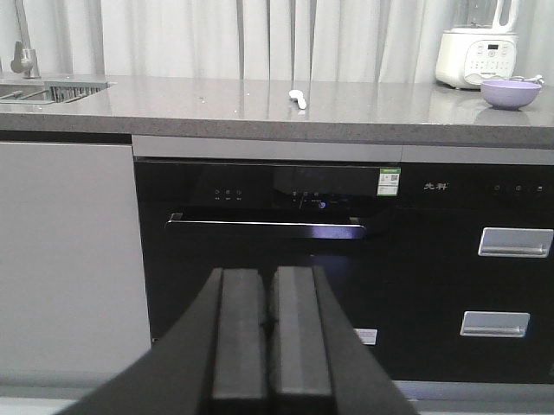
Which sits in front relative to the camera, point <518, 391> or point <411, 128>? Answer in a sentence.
Checking point <518, 391> against point <411, 128>, the one with less depth is point <411, 128>.
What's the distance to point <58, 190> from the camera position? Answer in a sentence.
Seen from the camera, point <58, 190> lies at a depth of 96.9 cm.
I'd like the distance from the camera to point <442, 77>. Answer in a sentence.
The depth of point <442, 77> is 136.8 cm.
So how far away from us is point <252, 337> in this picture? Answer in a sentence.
From the lens, point <252, 337> is about 8.6 cm away.
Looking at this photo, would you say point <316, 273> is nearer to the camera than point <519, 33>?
yes
